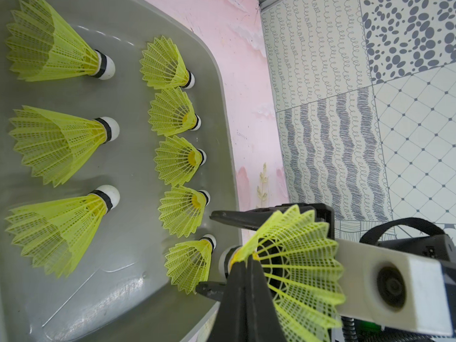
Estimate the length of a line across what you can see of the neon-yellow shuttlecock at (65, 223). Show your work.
True size ≈ 5.2 cm
Endpoints: (59, 200), (76, 265)
Size in the image = √((76 − 59)² + (265 − 200)²) = 67 px
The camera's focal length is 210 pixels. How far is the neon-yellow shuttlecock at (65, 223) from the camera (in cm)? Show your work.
Depth = focal length × true size / size in the image = 210 × 5.2 / 67 = 16.3 cm
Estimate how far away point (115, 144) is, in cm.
25.1
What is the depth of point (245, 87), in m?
0.520
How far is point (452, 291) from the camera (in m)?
0.098
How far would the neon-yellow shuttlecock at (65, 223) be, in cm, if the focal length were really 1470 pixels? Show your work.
Depth = focal length × true size / size in the image = 1470 × 5.2 / 67 = 114.1 cm
